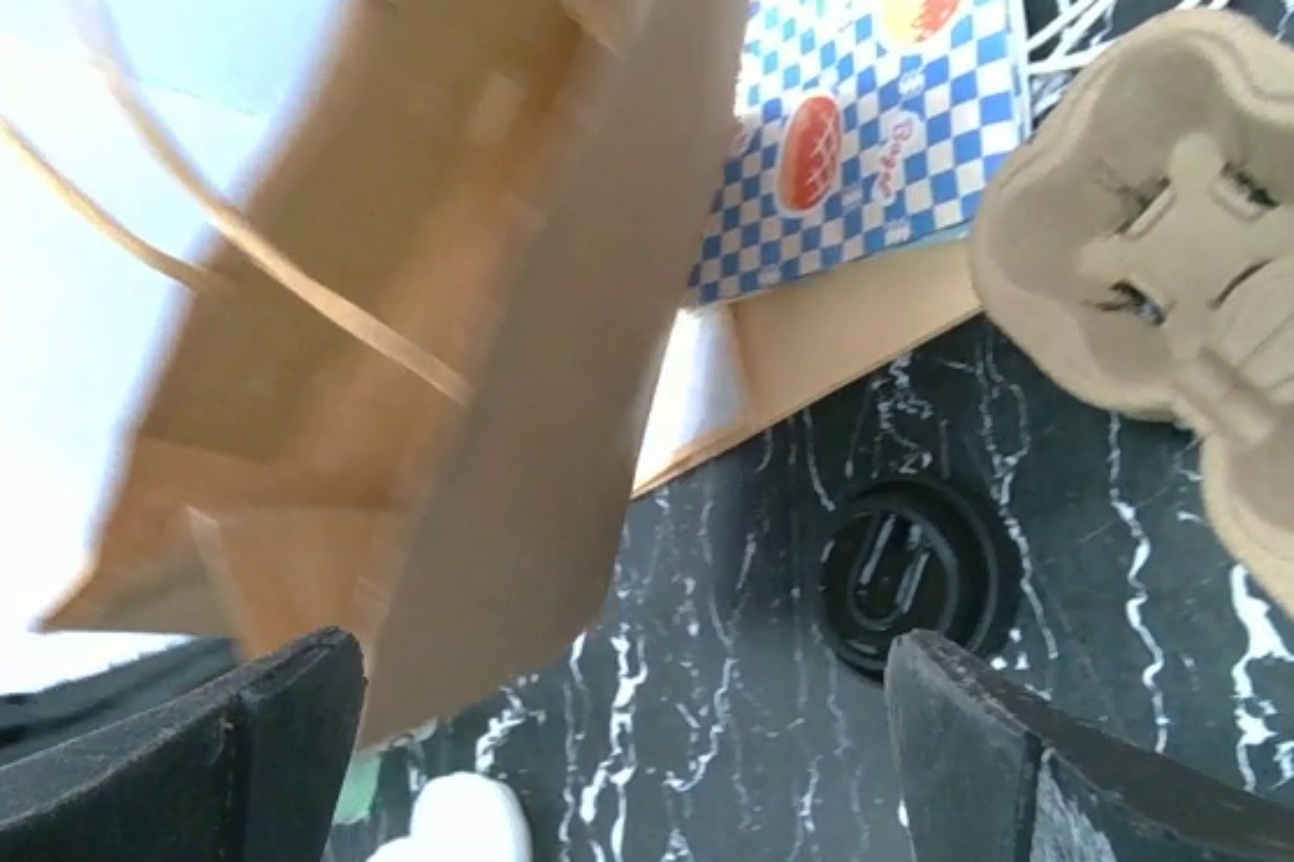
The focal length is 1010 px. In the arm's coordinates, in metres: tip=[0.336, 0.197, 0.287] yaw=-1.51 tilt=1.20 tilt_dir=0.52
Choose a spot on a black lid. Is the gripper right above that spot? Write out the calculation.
Black lid: pixel (917, 561)
Where the gripper would land: (1255, 643)
Offset right in the image ≈ -0.108 m
Offset up in the image ≈ 0.033 m
Image right, in the arm's axes = (cos(yaw), sin(yaw)) = (cos(-1.51), sin(-1.51)) = (0.061, -0.998)
Image up, in the arm's axes = (-sin(yaw), cos(yaw)) = (0.998, 0.061)
Move = offset right × image right + offset up × image up = -0.108 × (0.061, -0.998) + 0.033 × (0.998, 0.061) = (0.026, 0.110) m
New position = tip + move = (0.336, 0.197) + (0.026, 0.110) = (0.362, 0.307) m
Length of the move = √(0.026² + 0.110²) = 0.113 m
Lined up (within 0.02 m)? 0.113 ≥ 0.02, so no
